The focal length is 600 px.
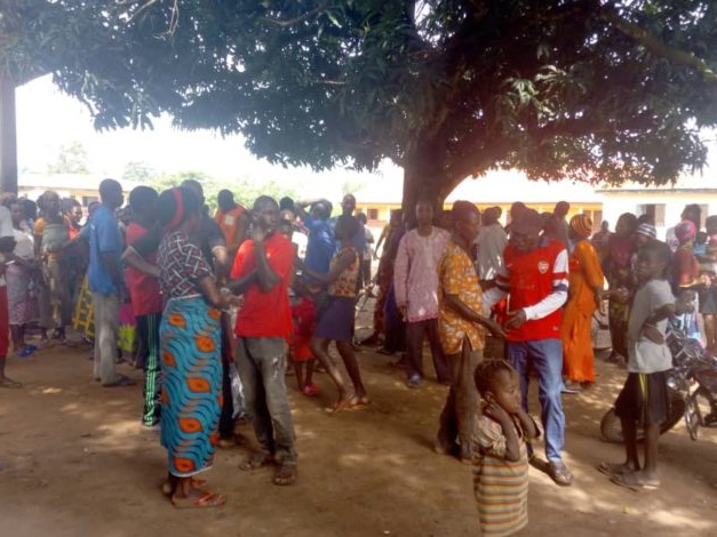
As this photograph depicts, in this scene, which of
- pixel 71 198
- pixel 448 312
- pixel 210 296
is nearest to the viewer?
pixel 210 296

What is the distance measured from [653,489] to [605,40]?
4.80 meters

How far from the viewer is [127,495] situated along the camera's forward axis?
141 inches

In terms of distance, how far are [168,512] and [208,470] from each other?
0.56 metres

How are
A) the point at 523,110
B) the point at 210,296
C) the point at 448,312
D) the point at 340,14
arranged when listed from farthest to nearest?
the point at 523,110
the point at 340,14
the point at 448,312
the point at 210,296

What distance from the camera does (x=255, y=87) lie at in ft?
23.2

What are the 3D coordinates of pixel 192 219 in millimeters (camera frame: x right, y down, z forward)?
(-1005, -294, 3604)

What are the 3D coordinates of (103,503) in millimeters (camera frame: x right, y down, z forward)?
(-1491, 1373, 3464)

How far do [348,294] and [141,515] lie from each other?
8.30 feet

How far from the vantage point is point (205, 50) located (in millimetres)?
6346

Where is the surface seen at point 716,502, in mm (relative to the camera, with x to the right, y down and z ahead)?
(2260, 1478, 3848)

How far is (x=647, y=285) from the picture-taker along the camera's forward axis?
406 centimetres

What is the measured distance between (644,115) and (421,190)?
2.75 meters

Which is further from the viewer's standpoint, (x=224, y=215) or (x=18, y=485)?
(x=224, y=215)

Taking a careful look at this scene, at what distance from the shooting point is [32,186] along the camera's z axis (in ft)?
117

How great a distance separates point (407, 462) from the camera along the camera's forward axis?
424 cm

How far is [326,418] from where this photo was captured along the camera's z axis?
16.8 ft

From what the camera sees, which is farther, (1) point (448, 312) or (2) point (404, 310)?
(2) point (404, 310)

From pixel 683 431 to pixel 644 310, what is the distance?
1.83 meters

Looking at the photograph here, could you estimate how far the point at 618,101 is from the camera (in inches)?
263

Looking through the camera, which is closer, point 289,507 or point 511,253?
point 289,507

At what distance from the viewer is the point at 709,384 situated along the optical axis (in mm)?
4249

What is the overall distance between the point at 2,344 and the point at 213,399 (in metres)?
3.41
